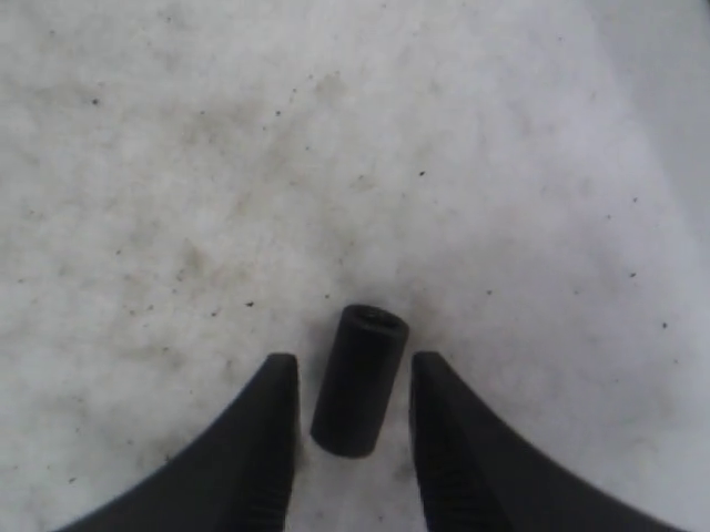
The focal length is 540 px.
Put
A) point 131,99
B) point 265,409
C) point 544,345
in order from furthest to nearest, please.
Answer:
point 544,345, point 131,99, point 265,409

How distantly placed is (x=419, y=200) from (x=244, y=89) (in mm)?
52

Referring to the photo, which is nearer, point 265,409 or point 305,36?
point 265,409

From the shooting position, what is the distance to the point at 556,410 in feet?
0.517

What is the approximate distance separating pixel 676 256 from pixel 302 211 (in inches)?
4.15

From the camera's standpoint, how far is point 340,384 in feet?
0.442

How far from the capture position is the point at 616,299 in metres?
0.154

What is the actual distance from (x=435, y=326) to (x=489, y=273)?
0.021 m

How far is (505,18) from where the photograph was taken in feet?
0.451

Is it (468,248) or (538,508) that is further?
(468,248)

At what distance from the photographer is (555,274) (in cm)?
15.1

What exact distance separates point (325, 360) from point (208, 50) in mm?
84

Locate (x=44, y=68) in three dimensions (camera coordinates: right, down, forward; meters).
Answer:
(-0.072, -0.040, 0.127)

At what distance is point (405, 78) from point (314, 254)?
0.165ft

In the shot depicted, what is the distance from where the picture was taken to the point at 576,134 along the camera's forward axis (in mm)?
145

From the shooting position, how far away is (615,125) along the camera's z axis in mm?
146

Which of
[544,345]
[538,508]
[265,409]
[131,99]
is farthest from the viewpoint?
[544,345]

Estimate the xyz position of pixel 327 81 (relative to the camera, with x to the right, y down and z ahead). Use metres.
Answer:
(-0.007, -0.040, 0.135)

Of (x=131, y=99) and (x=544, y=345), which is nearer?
(x=131, y=99)

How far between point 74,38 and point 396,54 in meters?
0.075

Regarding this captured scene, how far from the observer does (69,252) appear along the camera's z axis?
0.134 metres

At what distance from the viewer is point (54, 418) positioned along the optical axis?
0.140m

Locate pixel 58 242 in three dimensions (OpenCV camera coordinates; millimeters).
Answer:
(-72, 0, 134)
